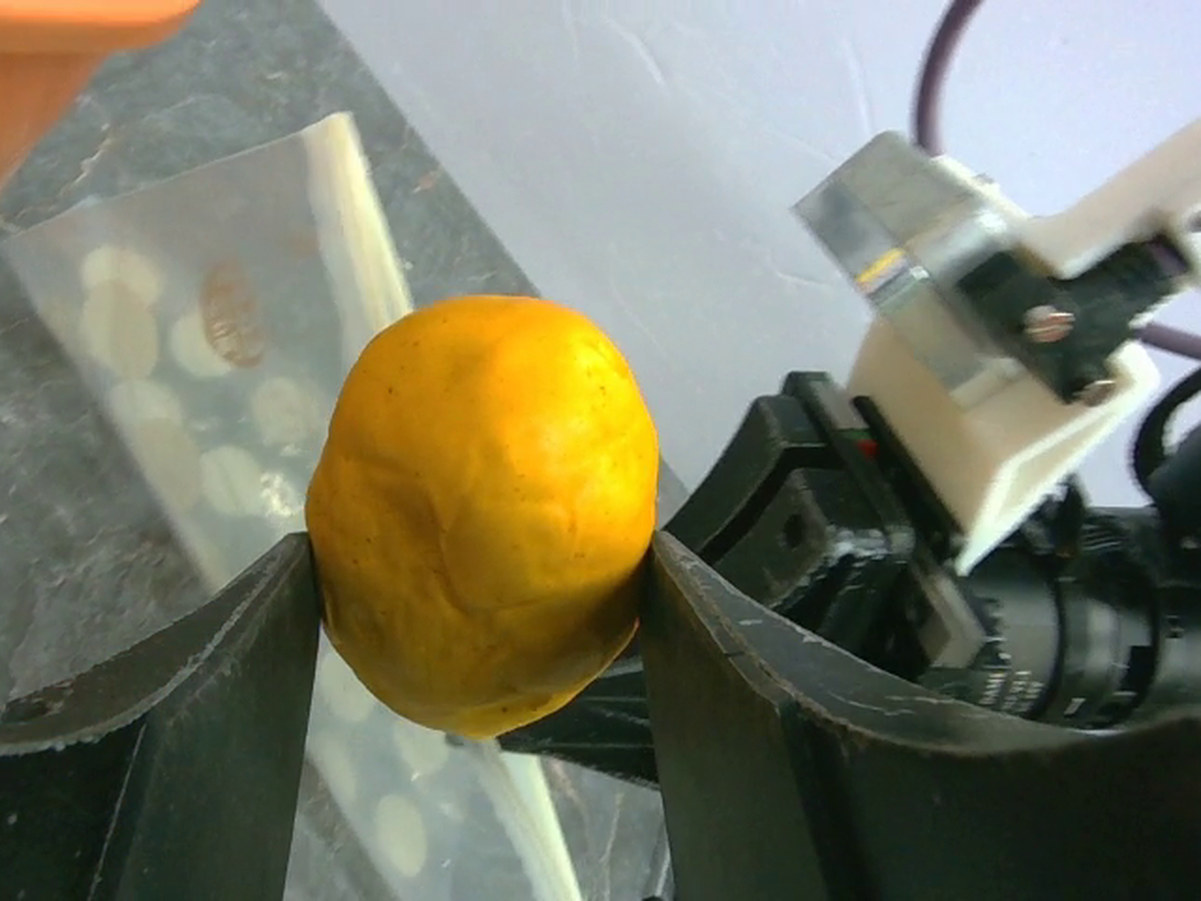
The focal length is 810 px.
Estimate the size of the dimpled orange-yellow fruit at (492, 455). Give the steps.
Physical span ≈ 7.0 cm
Edge pixels: (438, 728), (524, 299)
Span in pixels = √((524 - 438)² + (728 - 299)²) = 438 px
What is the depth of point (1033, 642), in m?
0.18
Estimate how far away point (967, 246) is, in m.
0.13
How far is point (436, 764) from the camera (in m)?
0.33
